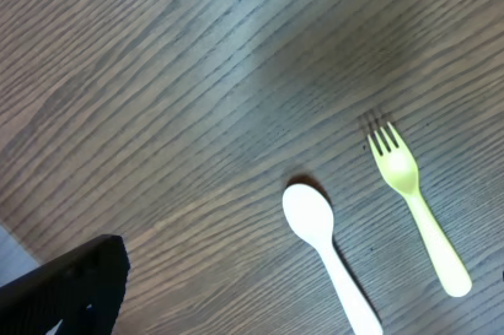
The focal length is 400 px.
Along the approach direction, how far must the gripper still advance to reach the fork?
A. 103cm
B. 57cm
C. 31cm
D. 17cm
D.
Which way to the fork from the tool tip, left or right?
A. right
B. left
A.
